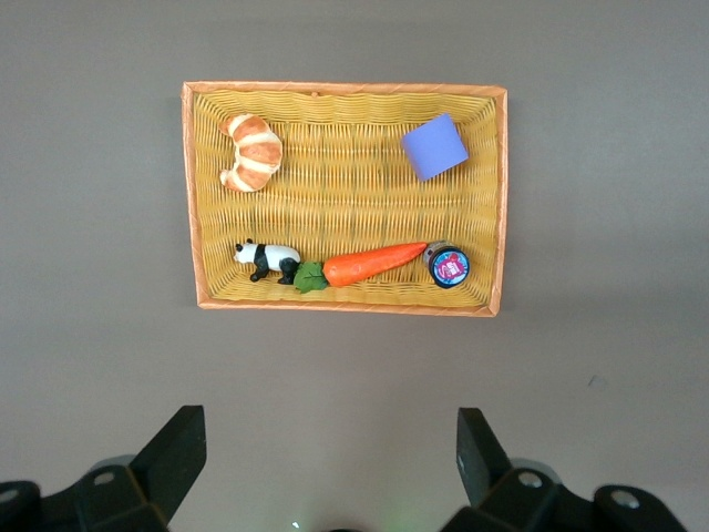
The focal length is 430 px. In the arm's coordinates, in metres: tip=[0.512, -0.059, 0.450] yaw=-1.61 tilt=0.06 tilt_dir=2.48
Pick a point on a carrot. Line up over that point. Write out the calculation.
Carrot: at (343, 270)
Going straight down, the gripper lands at: (360, 275)
Gap right in the image ≈ -0.022 m
Gap up in the image ≈ 0.007 m
Image right, in the arm's axes = (cos(yaw), sin(yaw)) = (cos(-1.61), sin(-1.61)) = (-0.039, -0.999)
Image up, in the arm's axes = (-sin(yaw), cos(yaw)) = (0.999, -0.039)
Move = gap right × image right + gap up × image up = -0.022 × (-0.039, -0.999) + 0.007 × (0.999, -0.039) = (0.008, 0.022) m
Target = tip + move = (0.512, -0.059) + (0.008, 0.022) = (0.520, -0.037) m
Length of the move = √(0.008² + 0.022²) = 0.023 m
Lined up before the move (within 0.02 m)? 0.023 ≥ 0.02, so no
